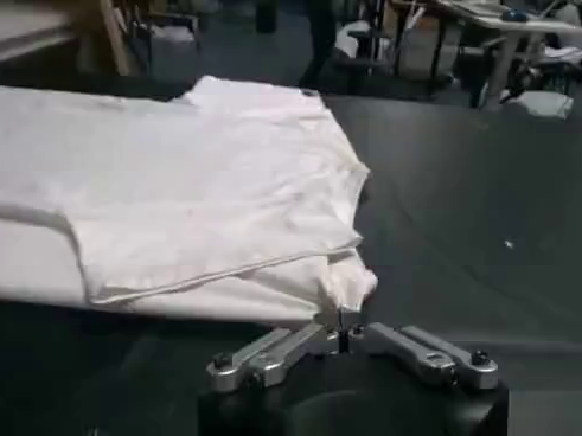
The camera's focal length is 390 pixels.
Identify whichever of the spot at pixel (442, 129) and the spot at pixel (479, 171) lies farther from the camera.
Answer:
the spot at pixel (442, 129)
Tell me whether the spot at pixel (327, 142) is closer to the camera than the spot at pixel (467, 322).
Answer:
no
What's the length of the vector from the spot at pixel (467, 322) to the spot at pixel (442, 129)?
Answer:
34.0 centimeters
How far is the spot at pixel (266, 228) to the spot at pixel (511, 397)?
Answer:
18.9 centimeters
